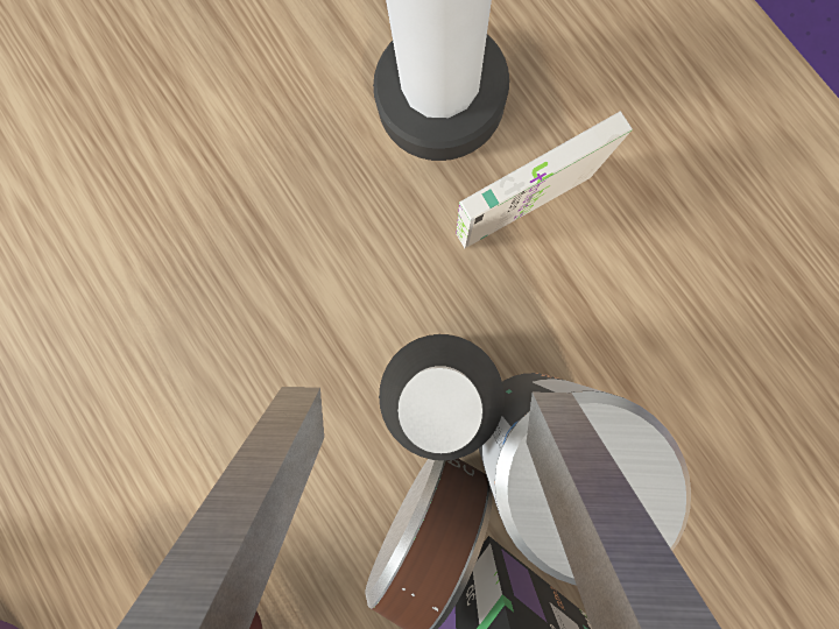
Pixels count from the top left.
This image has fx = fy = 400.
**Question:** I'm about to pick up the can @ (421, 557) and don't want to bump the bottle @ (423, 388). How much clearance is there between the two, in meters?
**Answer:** 0.008 metres.

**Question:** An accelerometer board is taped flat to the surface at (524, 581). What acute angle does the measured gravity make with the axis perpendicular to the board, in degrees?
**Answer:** 90 degrees.

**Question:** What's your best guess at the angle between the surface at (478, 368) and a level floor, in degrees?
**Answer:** 58 degrees.

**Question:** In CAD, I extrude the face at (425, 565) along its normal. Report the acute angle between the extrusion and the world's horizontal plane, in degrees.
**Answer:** 83 degrees.

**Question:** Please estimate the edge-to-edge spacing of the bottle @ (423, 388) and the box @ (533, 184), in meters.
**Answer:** 0.061 metres.

